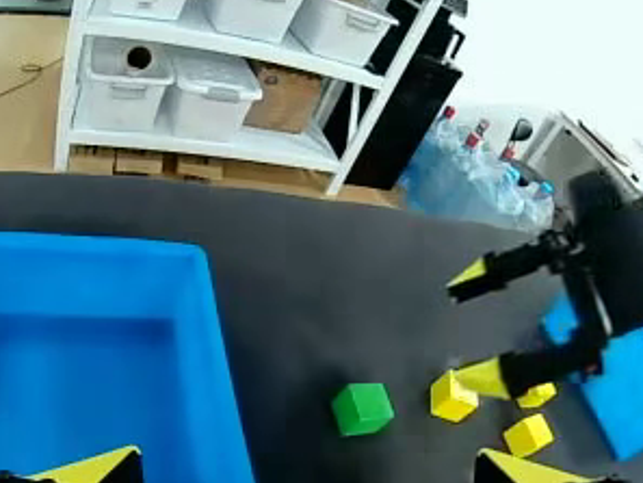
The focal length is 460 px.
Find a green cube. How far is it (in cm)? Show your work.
Position in the image: (360, 408)
Edges: (334, 415), (389, 401)
Size in the image = √((389 - 334)² + (415 - 401)²) = 57 px
Actual size ≈ 4.1 cm
Distance = focal length · actual size / size in the image = 460 · 4.1 / 57 = 33.1 cm
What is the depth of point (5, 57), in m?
1.67
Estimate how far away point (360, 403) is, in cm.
31.6
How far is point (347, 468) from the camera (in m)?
0.30
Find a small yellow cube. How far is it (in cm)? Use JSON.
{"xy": [451, 399], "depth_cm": 35.5}
